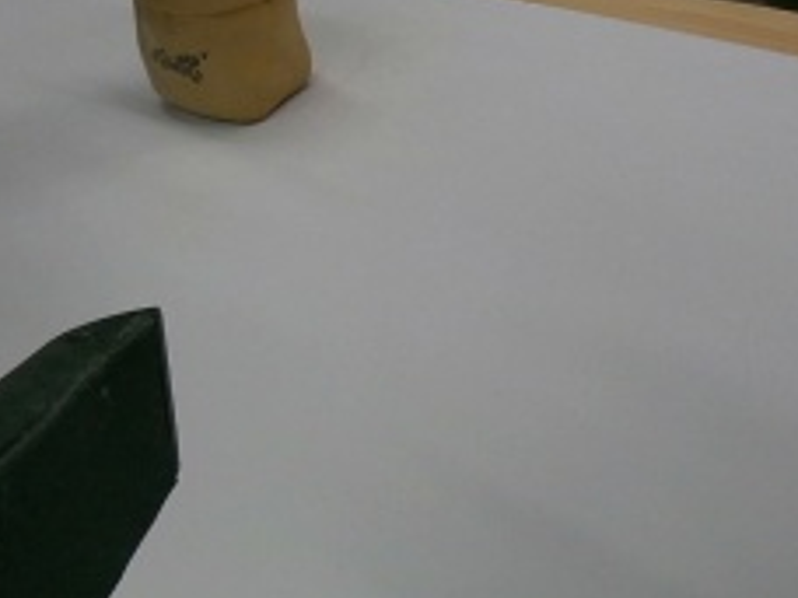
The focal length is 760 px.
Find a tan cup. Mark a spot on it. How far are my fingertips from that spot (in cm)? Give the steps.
Where the fingertips would meet: at (506, 348), depth ≈ 11.2 cm
Tan cup: at (222, 47), depth ≈ 35.1 cm
Forward = object depth - fingertip depth = 35.1 - 11.2 = 23.9 cm
Right of the fingertips ≈ -11.2 cm
Down from the fingertips ≈ -12.2 cm
Distance = √(forward² + right² + down²) = √(23.9² + (-11.2)² + (-12.2)²) = 29.1 cm
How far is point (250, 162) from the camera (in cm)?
35.3
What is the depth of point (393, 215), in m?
0.315
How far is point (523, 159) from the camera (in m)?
0.337
